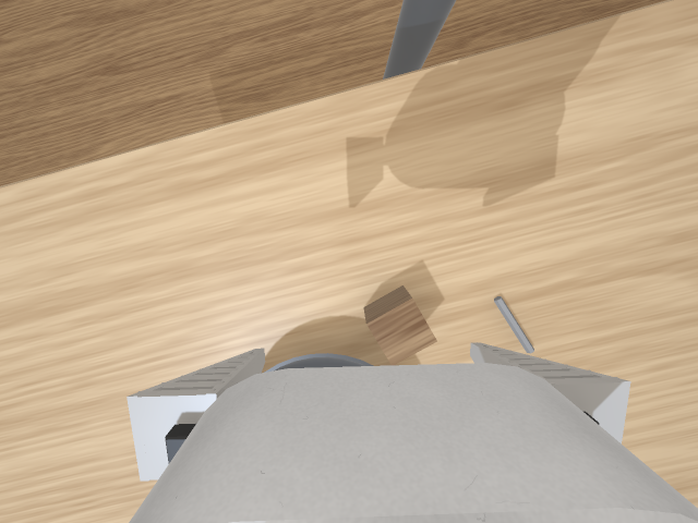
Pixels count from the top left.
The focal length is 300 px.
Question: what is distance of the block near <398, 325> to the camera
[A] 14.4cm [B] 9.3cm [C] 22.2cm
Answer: [C] 22.2cm

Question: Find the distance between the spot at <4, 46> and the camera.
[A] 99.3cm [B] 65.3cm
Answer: [A] 99.3cm

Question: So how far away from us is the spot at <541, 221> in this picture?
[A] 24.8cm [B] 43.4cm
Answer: [A] 24.8cm

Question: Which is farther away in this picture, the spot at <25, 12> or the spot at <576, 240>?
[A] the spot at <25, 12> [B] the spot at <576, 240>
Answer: [A] the spot at <25, 12>

